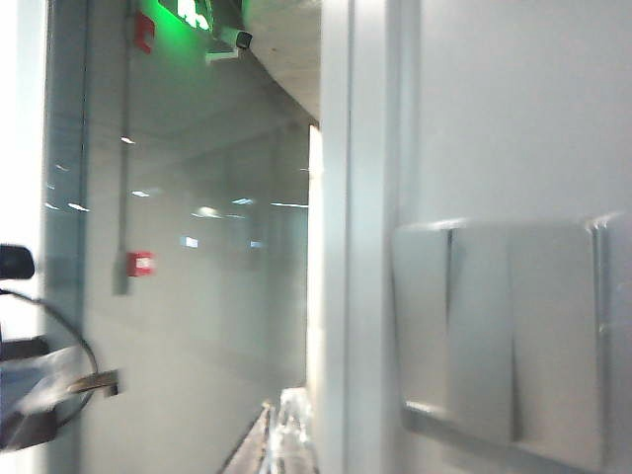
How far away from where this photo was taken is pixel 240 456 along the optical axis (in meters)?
0.08

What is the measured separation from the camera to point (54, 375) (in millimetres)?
225

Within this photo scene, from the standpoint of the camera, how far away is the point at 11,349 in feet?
0.84

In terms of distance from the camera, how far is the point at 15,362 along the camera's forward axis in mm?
230

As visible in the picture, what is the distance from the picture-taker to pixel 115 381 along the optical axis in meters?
0.33

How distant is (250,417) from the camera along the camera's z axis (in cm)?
273.4

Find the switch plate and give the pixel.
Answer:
[504,337]

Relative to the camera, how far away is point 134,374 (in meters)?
1.74
